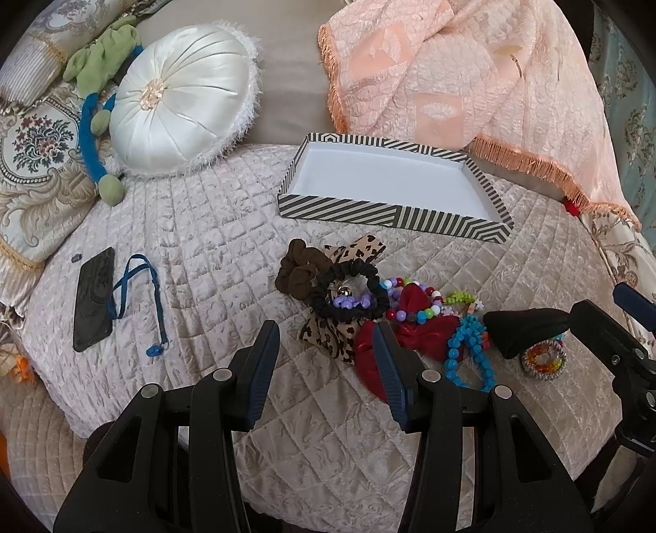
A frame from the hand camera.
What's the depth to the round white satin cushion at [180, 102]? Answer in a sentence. As far as I can tell, the round white satin cushion at [180, 102] is 33.9 centimeters from the camera.
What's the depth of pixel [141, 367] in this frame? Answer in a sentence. The camera sees pixel [141, 367] at a depth of 18.7 centimeters.
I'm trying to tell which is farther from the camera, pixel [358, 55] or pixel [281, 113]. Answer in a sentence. Seen from the camera, of pixel [358, 55] and pixel [281, 113] the further one is pixel [281, 113].
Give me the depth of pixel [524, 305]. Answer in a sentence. The distance between the camera and pixel [524, 305] comes out to 23.7 centimeters.
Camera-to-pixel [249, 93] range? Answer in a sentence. Relative to the camera, pixel [249, 93] sits at a depth of 38.2 centimeters.
